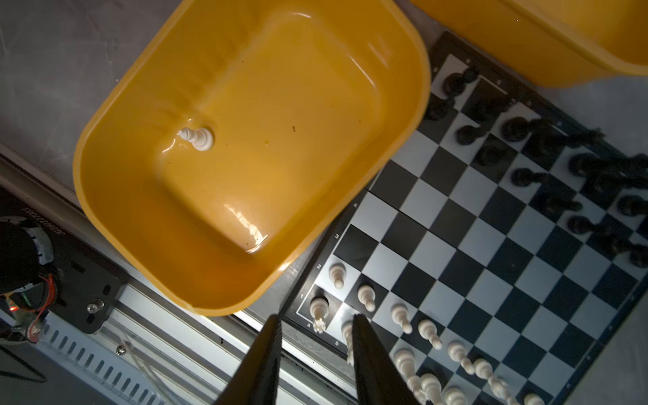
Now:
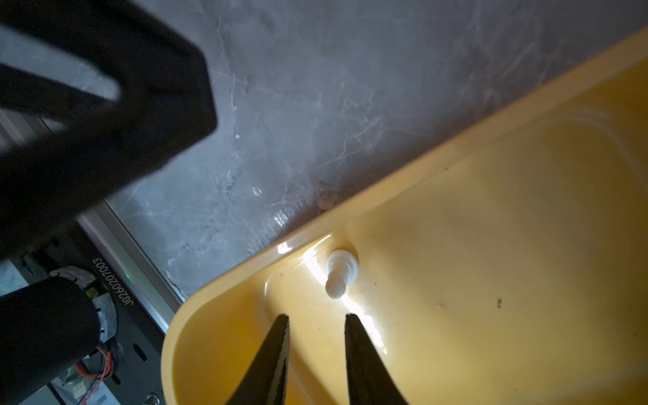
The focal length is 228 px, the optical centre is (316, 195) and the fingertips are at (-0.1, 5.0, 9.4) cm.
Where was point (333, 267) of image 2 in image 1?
[196, 136]
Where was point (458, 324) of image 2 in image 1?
[278, 150]
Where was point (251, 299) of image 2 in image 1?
[150, 182]
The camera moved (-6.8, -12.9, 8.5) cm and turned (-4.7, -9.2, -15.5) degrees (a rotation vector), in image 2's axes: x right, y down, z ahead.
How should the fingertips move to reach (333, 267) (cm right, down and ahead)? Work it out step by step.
Same point in image 1: (196, 136)
Lens distortion: small
Without the rotation = (196, 136) rotated by (4.7, 9.2, 15.5) degrees = (258, 96)
Disparity in y = 96 - 267 = -171 px
Pixels from centre = 96 - 195 = -99 px
Depth = (focal length * move down - pixels from centre * move ahead) / disparity = (228 * (-12.9) - (-99) * 8.5) / (-171) = (-2941.2 - (-841.5)) / (-171) = -2099.7 / (-171) = 12.3 cm
Right of the camera ≈ 0.9 cm
Down from the camera ≈ 3.6 cm
From the fingertips = (right, down, depth) - fingertips = (0.9, 3.6, 12.3) - (-0.1, 5.0, 9.4) = (1.0, -1.4, 2.9) cm
Would the fingertips close on that exact spot? no
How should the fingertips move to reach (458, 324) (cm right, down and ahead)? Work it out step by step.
Same point in image 1: (278, 150)
Lens distortion: small
Without the rotation = (278, 150) rotated by (4.7, 9.2, 15.5) degrees = (330, 127)
Disparity in y = 127 - 324 = -197 px
Pixels from centre = 127 - 195 = -68 px
Depth = (focal length * move down - pixels from centre * move ahead) / disparity = (228 * (-12.9) - (-68) * 8.5) / (-197) = (-2941.2 - (-578)) / (-197) = -2363.2 / (-197) = 12.0 cm
Right of the camera ≈ 7.5 cm
Down from the camera ≈ 6.3 cm
From the fingertips = (right, down, depth) - fingertips = (7.5, 6.3, 12.0) - (-0.1, 5.0, 9.4) = (7.6, 1.3, 2.6) cm
Would the fingertips close on that exact spot? no
